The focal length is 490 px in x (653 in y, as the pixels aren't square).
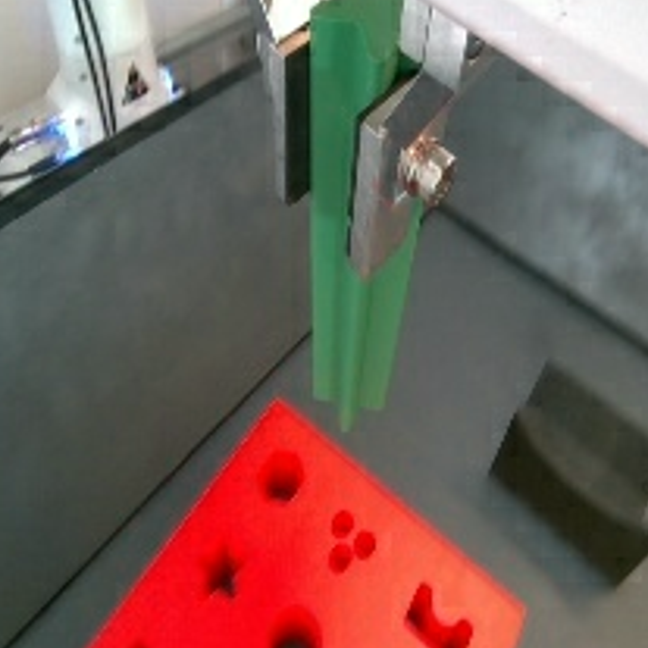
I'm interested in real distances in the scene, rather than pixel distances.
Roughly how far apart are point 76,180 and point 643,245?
590 mm

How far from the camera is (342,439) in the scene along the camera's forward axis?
47.9 cm

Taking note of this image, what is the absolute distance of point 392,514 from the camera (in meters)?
0.387

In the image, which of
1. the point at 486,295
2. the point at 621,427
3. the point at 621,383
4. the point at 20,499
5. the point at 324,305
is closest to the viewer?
the point at 324,305

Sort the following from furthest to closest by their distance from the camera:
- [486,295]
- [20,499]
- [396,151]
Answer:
[486,295]
[20,499]
[396,151]

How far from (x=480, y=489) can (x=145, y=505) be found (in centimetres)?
30.4

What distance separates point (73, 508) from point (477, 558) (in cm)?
33.9

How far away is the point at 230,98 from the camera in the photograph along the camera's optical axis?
0.489m

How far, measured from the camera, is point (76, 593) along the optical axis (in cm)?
38.9

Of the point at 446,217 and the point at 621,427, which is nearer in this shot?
the point at 621,427

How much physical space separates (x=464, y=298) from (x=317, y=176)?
0.467m

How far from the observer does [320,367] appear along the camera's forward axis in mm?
212

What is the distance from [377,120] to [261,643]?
302 millimetres

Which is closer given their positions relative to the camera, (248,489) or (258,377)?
(248,489)

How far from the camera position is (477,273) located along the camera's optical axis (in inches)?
24.00

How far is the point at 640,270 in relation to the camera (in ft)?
1.834

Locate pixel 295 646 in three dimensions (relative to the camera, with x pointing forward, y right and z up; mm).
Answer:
(365, -21, -179)

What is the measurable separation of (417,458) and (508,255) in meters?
0.266

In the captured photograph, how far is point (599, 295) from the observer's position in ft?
1.886

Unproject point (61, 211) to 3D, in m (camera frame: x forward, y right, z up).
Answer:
(0.394, -0.217, 0.070)

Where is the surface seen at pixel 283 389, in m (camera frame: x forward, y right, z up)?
(0.504, -0.042, -0.050)

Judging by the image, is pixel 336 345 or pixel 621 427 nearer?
pixel 336 345

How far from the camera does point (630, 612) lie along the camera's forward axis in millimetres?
409
